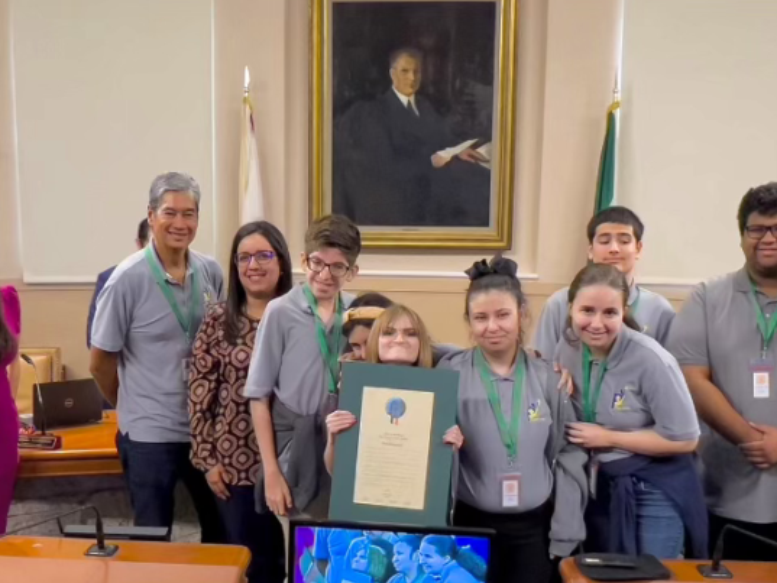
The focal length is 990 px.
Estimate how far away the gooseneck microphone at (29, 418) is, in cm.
392.8
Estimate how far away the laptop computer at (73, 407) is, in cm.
399.8
